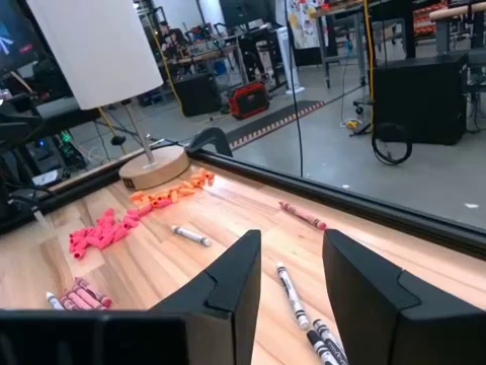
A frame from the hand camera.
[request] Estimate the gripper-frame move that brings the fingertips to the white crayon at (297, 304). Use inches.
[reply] Move the gripper 0.8 in to the right, 5.7 in down and 5.4 in forward.
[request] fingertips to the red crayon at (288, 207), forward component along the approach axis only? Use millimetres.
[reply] Around 307 mm forward.
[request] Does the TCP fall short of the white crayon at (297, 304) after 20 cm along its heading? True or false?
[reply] false
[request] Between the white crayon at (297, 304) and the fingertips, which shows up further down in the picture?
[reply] In the picture, the white crayon at (297, 304) appears further down.
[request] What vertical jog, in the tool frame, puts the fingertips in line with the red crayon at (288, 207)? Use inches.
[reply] The gripper's vertical error to the red crayon at (288, 207), expressed in its own frame, is 5.0 in down.
